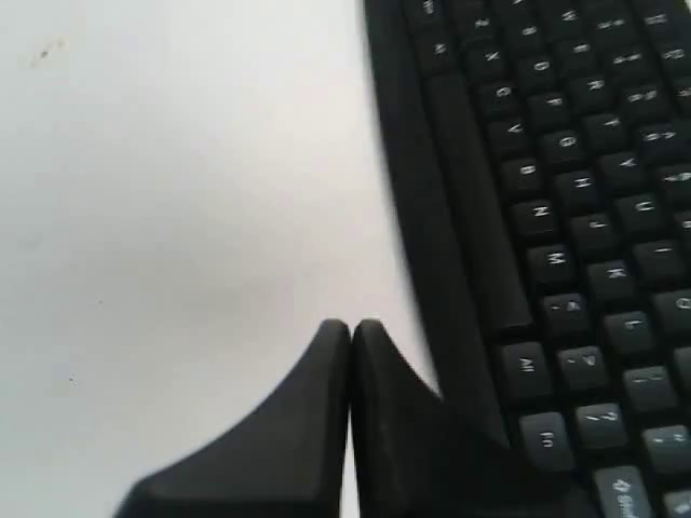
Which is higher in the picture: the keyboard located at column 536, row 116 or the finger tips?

the keyboard located at column 536, row 116

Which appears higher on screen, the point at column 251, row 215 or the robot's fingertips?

the point at column 251, row 215

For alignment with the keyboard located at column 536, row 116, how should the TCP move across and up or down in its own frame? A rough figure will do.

right 8 cm and up 4 cm

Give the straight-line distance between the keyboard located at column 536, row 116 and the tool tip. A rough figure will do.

16 cm

